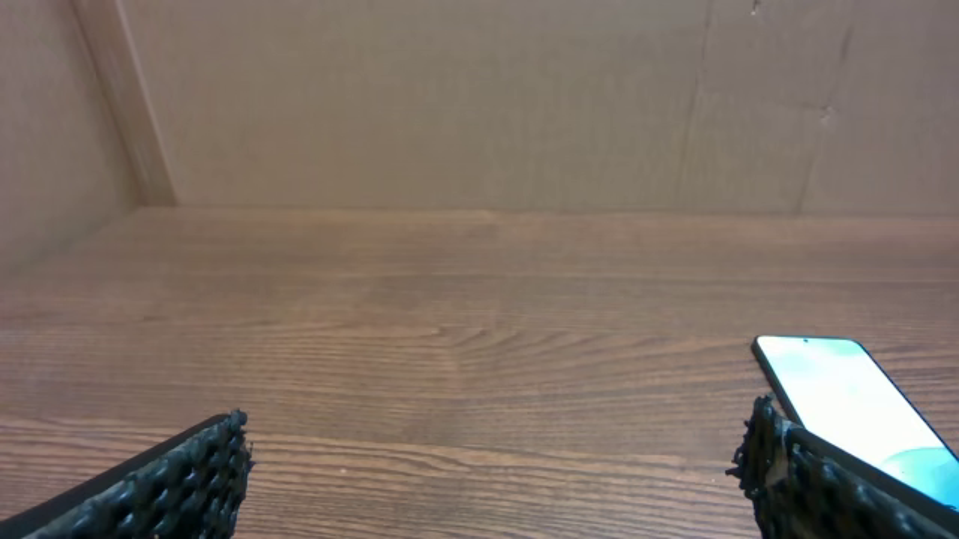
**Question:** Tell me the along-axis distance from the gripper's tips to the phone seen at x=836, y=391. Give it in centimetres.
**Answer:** 18.2 centimetres from the fingertips.

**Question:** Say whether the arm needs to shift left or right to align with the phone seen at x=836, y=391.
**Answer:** Right, judging by the image.

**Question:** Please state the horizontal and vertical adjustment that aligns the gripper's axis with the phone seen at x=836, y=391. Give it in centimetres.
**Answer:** Move 23.7 centimetres right and 14.1 centimetres down.

